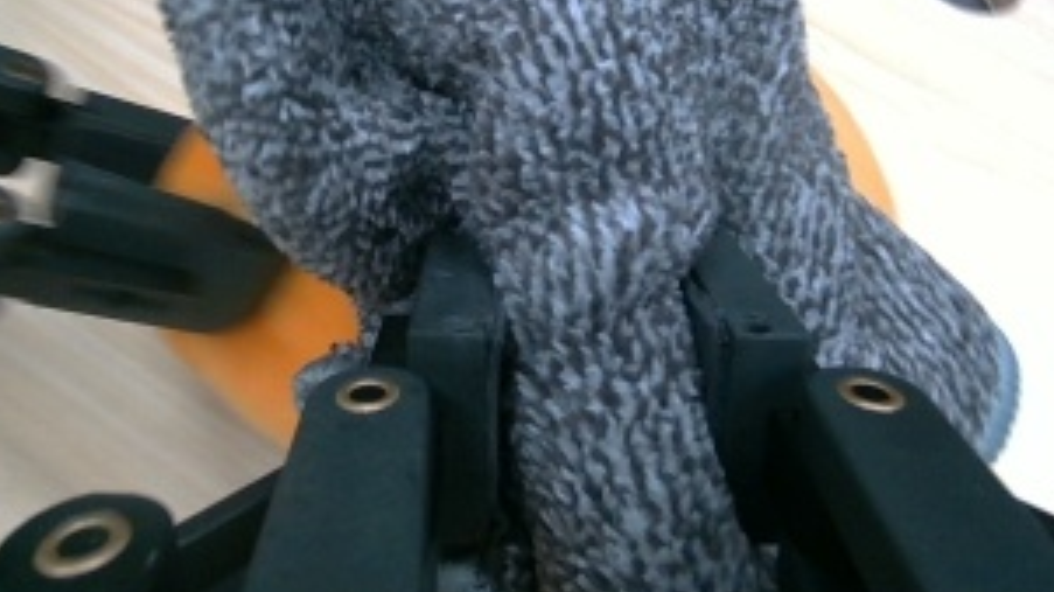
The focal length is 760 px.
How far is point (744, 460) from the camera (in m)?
0.08
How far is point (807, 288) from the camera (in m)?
0.10
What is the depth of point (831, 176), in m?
0.10
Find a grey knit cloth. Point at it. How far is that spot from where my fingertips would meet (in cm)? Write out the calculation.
Where the fingertips would meet: at (566, 282), depth ≈ 11.2 cm
Grey knit cloth: at (477, 1), depth ≈ 7.7 cm
Ahead = object depth − fingertip depth = 7.7 − 11.2 = -3.5 cm
Right of the fingertips ≈ -1.2 cm
Down from the fingertips ≈ -3.1 cm
Total distance = √(ahead² + right² + down²) = √((-3.5)² + (-1.2)² + (-3.1)²) = 4.8 cm
